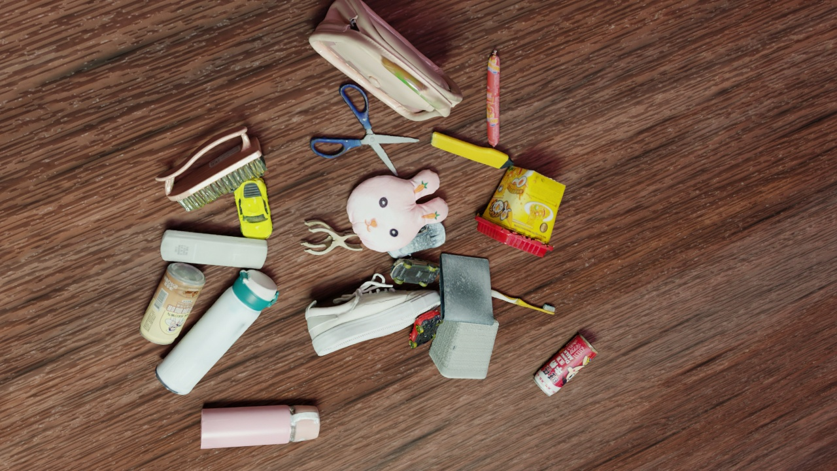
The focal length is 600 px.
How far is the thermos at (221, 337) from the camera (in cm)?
94.2
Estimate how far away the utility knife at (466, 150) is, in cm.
96.2
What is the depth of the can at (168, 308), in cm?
90.2
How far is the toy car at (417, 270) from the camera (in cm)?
100.9
